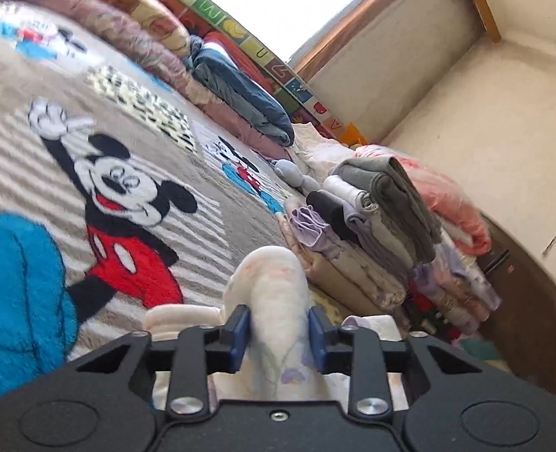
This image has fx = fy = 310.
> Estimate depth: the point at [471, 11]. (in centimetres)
around 159.8 centimetres
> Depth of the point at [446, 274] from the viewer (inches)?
around 22.3 inches
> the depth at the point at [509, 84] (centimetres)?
around 146.4 centimetres
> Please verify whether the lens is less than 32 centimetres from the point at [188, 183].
no
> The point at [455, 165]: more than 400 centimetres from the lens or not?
no
